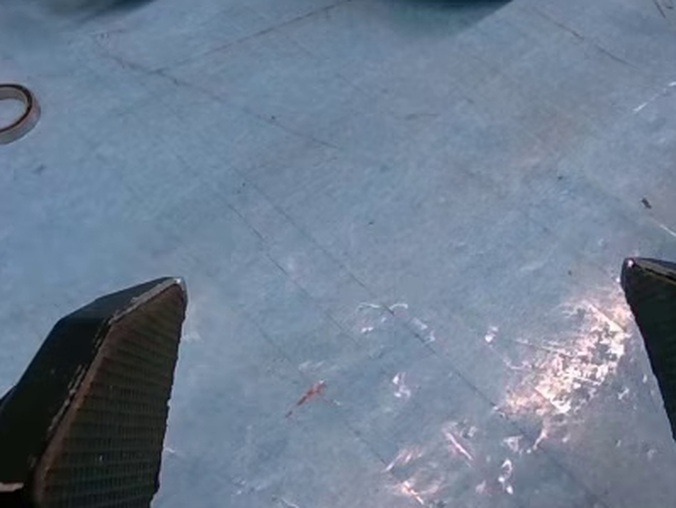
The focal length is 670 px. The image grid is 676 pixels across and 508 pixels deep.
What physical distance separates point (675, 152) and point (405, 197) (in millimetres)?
80

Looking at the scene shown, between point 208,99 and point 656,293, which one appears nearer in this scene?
point 656,293

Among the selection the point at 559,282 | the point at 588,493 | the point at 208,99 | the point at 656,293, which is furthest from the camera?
the point at 208,99

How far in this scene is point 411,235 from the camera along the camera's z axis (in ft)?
0.564

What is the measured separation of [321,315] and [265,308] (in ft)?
0.044

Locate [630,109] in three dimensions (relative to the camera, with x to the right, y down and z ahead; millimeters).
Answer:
(88, -43, 195)

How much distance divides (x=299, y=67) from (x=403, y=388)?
10.8 cm

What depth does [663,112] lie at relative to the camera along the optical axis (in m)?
0.194

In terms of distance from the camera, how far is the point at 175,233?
0.559 feet

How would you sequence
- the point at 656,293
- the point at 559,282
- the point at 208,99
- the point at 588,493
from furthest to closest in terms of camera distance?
the point at 208,99, the point at 559,282, the point at 588,493, the point at 656,293

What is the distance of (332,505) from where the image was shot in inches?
5.48

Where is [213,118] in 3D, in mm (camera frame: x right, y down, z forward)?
(-37, -40, 195)

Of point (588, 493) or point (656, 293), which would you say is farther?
point (588, 493)

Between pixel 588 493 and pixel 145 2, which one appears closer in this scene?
pixel 588 493

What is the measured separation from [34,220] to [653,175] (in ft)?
0.550

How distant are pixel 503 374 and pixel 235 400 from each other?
6.1 centimetres

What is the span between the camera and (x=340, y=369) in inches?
6.05

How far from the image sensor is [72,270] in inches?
6.46

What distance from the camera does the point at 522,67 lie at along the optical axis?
203 mm

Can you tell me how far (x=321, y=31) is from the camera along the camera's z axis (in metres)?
0.216

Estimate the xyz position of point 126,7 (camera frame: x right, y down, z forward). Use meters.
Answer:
(-0.073, -0.085, 0.224)

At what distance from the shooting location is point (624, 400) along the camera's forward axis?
151 millimetres

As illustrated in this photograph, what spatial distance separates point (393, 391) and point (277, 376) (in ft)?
0.086
